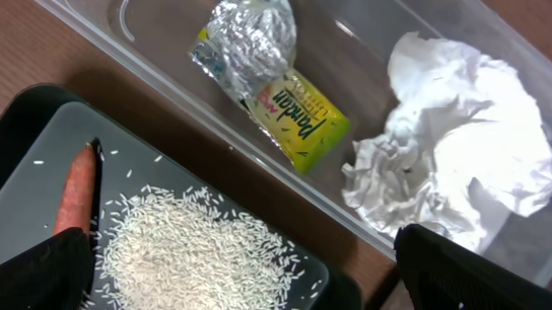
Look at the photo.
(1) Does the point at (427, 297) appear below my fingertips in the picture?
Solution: Yes.
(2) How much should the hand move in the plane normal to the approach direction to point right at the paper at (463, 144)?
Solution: Go 0.142 metres to the right and 0.029 metres down.
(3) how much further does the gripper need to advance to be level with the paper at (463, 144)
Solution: I'd say 0.112 metres.
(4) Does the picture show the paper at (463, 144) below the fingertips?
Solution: No.
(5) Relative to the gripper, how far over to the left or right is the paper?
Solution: Best guess: 0.142 metres to the right.
